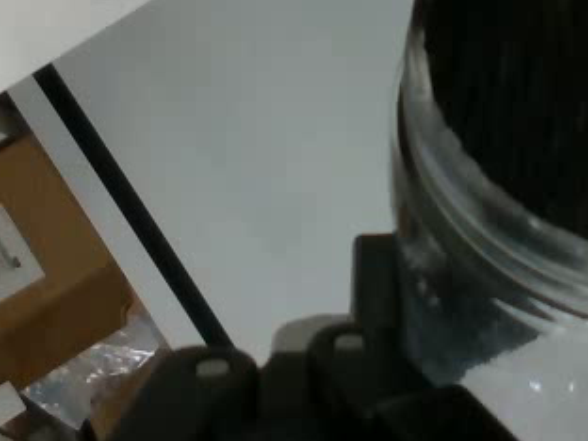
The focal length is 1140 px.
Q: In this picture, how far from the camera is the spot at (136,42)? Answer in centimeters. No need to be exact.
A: 109 centimeters.
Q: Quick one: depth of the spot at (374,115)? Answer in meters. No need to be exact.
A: 1.03 meters.
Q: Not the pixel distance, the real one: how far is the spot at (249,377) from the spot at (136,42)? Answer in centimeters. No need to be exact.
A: 98 centimeters.
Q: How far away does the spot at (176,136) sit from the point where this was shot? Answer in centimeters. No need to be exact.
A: 110 centimeters.
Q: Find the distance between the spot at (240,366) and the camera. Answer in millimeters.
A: 142 millimeters.
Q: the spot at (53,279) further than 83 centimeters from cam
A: Yes.
